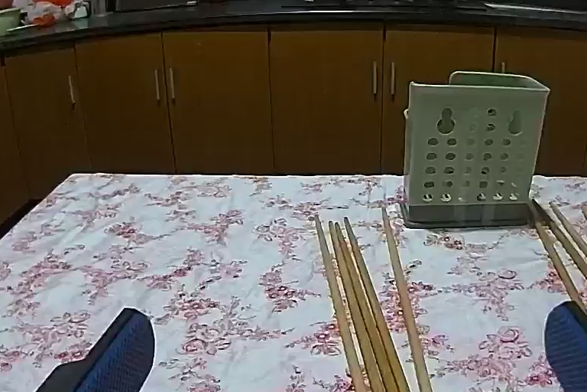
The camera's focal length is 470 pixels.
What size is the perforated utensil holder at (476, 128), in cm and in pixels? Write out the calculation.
Real size ≈ 15.7 cm
Edge pixels: (473, 226), (478, 73)
Size in the image = √((478 - 473)² + (226 - 73)²) = 153 px
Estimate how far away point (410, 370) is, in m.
0.292
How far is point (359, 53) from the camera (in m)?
1.540
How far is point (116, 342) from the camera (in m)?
0.093
